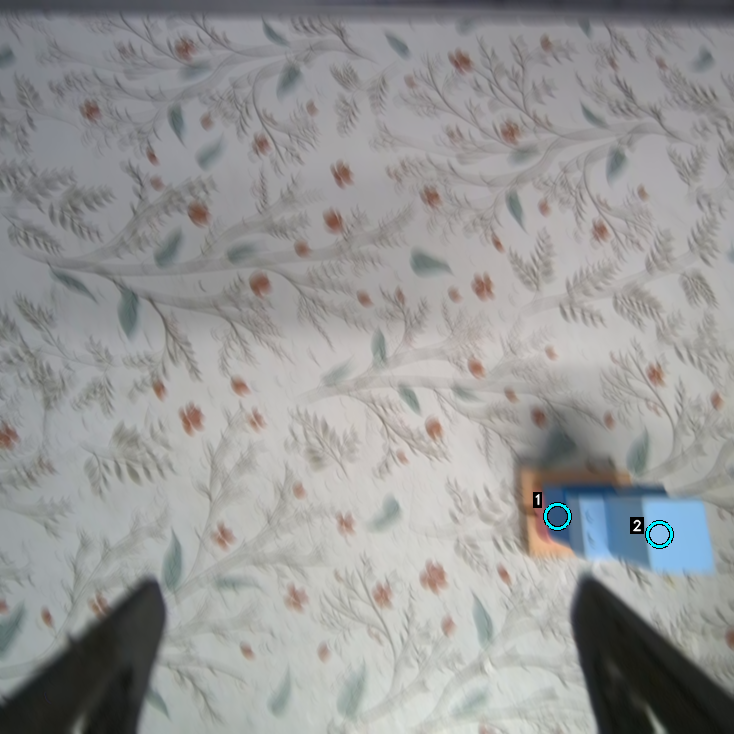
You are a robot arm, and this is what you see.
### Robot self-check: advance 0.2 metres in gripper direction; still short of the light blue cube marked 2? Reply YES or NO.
NO.

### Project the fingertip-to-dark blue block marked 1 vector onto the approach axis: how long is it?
0.121 metres.

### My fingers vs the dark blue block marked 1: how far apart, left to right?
Right by 0.116 metres.

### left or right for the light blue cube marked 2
Right.

